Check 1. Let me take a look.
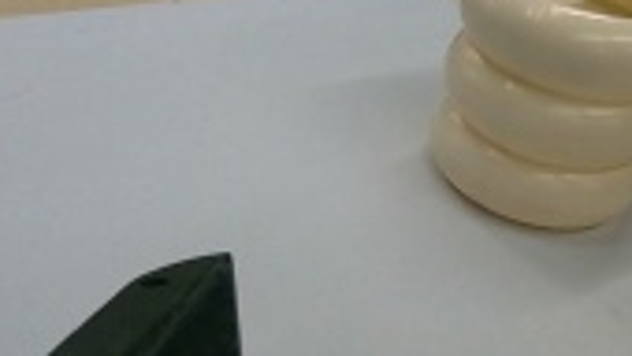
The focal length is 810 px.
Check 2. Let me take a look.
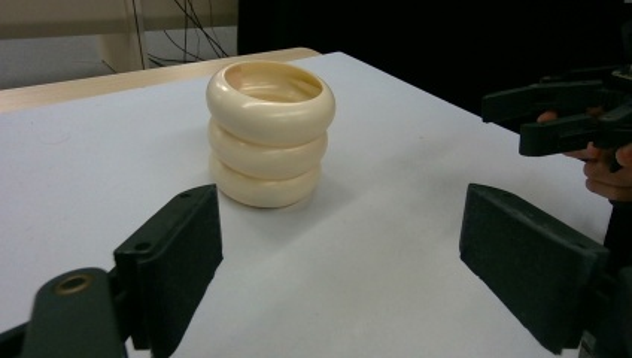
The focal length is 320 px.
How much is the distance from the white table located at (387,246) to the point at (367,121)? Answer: 22.3 cm
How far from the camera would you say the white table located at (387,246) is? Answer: 27.7 cm
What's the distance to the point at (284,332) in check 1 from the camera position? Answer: 28.4 cm
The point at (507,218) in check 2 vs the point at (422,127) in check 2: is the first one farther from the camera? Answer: no
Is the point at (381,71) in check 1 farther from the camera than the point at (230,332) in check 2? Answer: yes
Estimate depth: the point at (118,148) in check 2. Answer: 31.4 cm
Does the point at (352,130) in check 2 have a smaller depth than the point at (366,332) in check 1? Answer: no
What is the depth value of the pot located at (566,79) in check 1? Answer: 30.9 cm
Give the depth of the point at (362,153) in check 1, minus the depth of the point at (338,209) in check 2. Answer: 8.5 cm
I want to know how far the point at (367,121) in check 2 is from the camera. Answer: 45.2 cm
